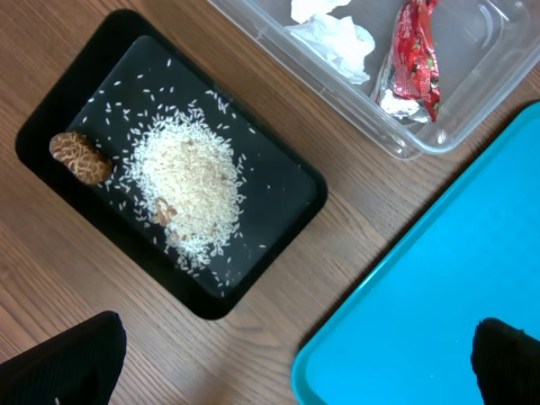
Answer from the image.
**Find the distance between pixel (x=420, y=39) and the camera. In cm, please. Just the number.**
32.2

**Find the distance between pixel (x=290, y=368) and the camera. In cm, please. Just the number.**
39.8

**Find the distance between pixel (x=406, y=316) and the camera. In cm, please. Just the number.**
37.4

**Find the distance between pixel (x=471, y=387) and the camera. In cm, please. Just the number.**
37.0

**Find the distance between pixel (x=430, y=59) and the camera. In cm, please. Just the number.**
32.5

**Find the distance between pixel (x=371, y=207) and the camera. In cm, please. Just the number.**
37.4

